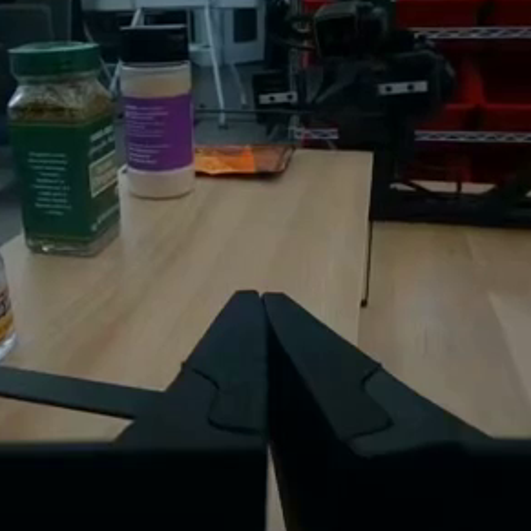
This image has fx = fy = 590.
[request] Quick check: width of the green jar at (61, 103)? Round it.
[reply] 2 inches
